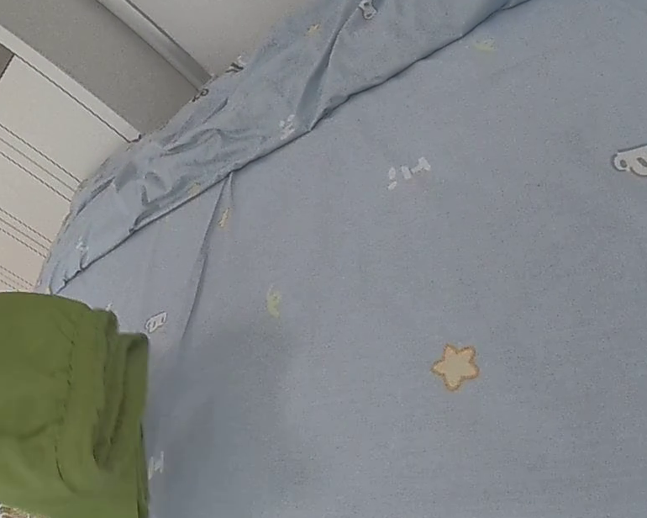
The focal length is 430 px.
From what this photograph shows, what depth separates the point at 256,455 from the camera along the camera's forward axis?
0.36 meters

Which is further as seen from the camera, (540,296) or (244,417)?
(244,417)

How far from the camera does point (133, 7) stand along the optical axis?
1.49m

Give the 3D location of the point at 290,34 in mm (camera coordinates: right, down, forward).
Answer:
(-43, -427, 832)

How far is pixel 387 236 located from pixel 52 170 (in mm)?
1430

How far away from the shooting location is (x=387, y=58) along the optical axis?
64.4 cm

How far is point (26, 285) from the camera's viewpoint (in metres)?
1.88

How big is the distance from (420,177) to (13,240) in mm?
1871

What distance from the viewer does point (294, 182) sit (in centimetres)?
62.2

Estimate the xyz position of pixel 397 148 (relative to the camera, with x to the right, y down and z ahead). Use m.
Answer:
(0.087, -0.128, 0.534)

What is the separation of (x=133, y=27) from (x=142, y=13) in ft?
0.22

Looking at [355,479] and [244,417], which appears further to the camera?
[244,417]

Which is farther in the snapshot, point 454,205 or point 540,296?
point 454,205

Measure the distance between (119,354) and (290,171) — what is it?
1.274 feet

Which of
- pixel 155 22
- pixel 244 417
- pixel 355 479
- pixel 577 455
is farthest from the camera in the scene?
pixel 155 22

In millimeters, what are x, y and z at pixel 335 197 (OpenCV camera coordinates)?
(16, -73, 546)

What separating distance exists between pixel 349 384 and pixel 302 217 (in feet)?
0.84

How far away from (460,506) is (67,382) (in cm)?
31.3

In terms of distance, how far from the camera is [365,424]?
1.087 feet

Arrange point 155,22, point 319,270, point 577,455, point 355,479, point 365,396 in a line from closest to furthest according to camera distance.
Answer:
point 577,455, point 355,479, point 365,396, point 319,270, point 155,22

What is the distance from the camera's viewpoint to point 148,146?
0.95 meters

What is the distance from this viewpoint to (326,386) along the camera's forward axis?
0.37 meters

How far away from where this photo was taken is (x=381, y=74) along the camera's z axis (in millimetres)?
649
